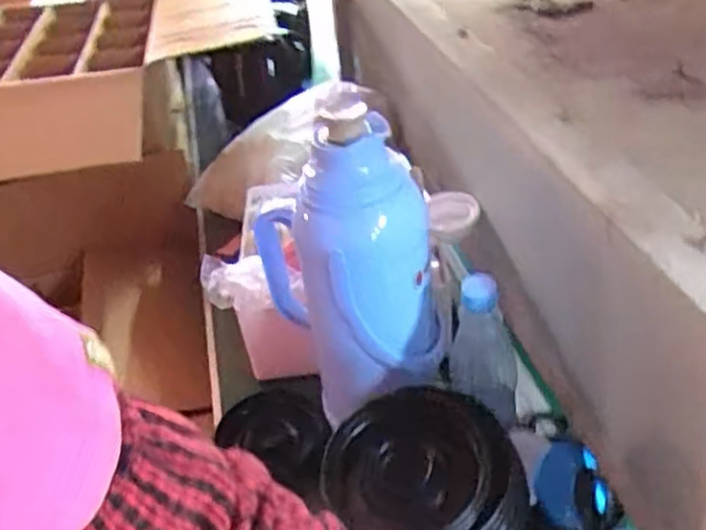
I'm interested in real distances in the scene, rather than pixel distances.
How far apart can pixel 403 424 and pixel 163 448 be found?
0.819 feet

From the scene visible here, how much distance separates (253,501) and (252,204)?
2.171 feet

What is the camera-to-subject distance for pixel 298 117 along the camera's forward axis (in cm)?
115.4

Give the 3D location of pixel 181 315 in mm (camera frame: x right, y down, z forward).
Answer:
(-305, 90, 1268)

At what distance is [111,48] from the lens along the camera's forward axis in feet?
4.618

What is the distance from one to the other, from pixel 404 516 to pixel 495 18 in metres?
0.670

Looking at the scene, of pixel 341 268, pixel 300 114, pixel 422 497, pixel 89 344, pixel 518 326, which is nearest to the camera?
pixel 89 344

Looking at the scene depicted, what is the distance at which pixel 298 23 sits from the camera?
5.315 feet

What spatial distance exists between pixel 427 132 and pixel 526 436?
1.714ft

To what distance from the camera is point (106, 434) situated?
0.315 metres

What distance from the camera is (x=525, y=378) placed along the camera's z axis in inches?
31.78

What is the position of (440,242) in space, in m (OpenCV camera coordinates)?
(0.107, -0.027, 0.864)

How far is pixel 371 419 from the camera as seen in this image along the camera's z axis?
1.847 ft

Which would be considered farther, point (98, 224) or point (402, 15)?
point (98, 224)

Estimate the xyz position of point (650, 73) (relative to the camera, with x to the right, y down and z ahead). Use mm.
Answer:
(295, -189, 704)

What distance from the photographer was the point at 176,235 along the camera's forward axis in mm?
1260

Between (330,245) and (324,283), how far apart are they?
0.054 metres

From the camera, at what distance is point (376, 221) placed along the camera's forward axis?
630 millimetres

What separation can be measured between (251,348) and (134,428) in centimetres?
52.2

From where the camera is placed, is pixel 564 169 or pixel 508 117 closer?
pixel 564 169

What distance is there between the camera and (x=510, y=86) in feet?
2.387

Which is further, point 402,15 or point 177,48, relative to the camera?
point 177,48

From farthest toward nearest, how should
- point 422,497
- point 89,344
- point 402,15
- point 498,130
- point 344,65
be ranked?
1. point 344,65
2. point 402,15
3. point 498,130
4. point 422,497
5. point 89,344
